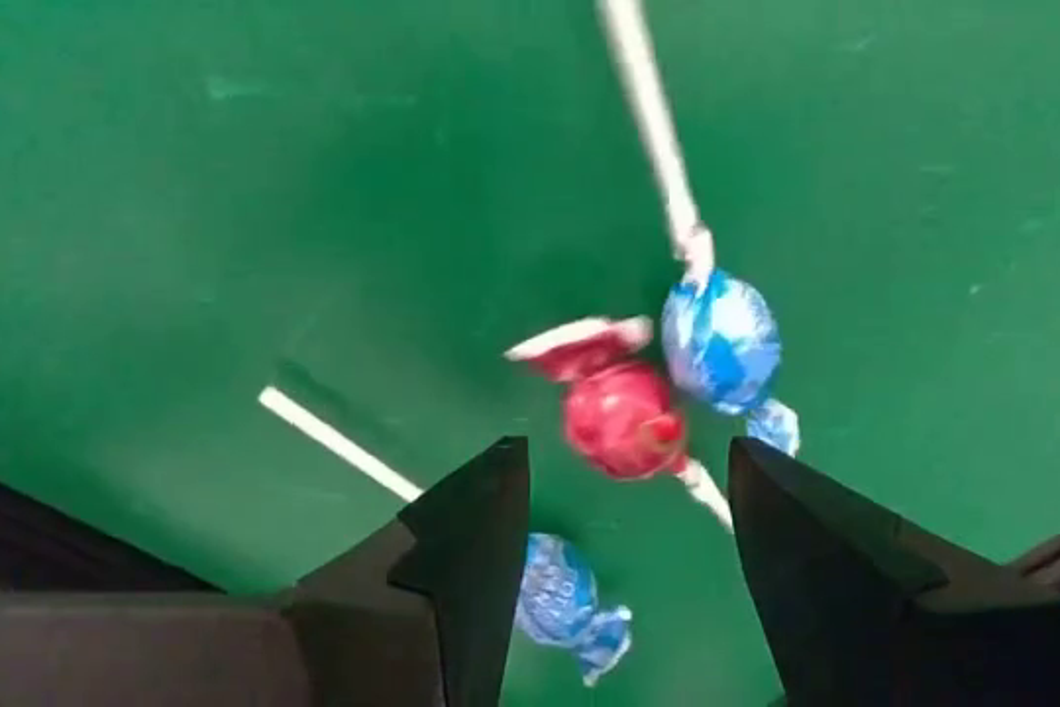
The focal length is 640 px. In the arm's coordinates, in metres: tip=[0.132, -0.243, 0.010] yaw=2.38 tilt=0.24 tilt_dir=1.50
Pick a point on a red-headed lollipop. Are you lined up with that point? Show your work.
Red-headed lollipop: pixel (623, 417)
Where the gripper would land: (630, 447)
Gap right in the image ≈ -0.001 m
Gap up in the image ≈ 0.006 m
Image right, in the arm's axes = (cos(yaw), sin(yaw)) = (cos(2.38), sin(2.38)) = (-0.724, 0.690)
Image up, in the arm's axes = (-sin(yaw), cos(yaw)) = (-0.690, -0.724)
Move = gap right · image right + gap up · image up = -0.001 · (-0.724, 0.690) + 0.006 · (-0.690, -0.724) = (-0.003, -0.005) m
Goal = tip + move = (0.132, -0.243) + (-0.003, -0.005) = (0.129, -0.248) m
Distance to move = √((-0.003)² + (-0.005)²) = 0.006 m
Lined up (within 0.02 m)? 0.006 < 0.02, so yes
